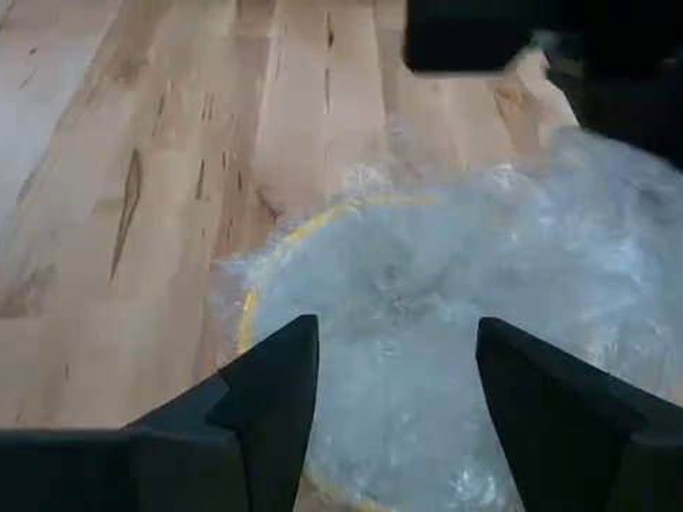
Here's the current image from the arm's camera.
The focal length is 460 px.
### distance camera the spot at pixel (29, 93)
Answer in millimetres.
about 318 mm

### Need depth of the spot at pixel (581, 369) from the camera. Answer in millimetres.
about 75 mm

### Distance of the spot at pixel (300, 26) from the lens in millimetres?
about 378 mm

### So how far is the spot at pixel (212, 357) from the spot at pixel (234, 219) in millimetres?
about 81 mm

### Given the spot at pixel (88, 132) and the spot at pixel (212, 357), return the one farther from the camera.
the spot at pixel (88, 132)

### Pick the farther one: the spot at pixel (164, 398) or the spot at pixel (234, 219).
the spot at pixel (234, 219)

